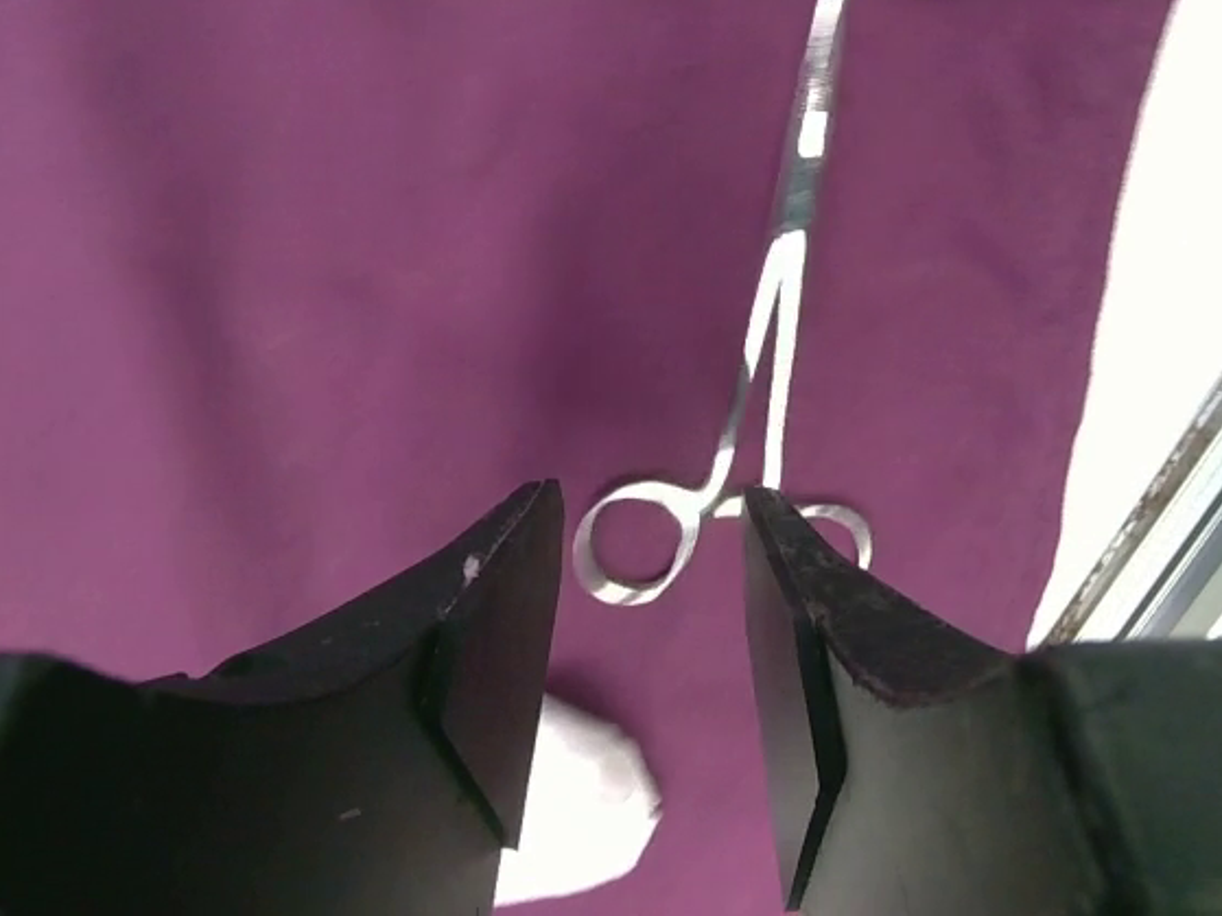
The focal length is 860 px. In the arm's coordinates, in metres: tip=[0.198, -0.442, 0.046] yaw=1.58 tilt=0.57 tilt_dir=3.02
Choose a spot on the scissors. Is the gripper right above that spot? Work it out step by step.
Scissors: at (687, 506)
Going straight down, the gripper lands at: (643, 447)
Gap right in the picture ≈ 0.009 m
Gap up in the picture ≈ -0.013 m
Picture right, in the arm's axes = (cos(yaw), sin(yaw)) = (cos(1.58), sin(1.58)) = (-0.009, 1.000)
Picture up, in the arm's axes = (-sin(yaw), cos(yaw)) = (-1.000, -0.009)
Move = gap right × picture right + gap up × picture up = 0.009 × (-0.009, 1.000) + (-0.013) × (-1.000, -0.009) = (0.013, 0.009) m
New position = tip + move = (0.198, -0.442) + (0.013, 0.009) = (0.211, -0.433) m
Length of the move = √(0.013² + 0.009²) = 0.016 m
Lined up (within 0.02 m)? 0.016 < 0.02, so yes
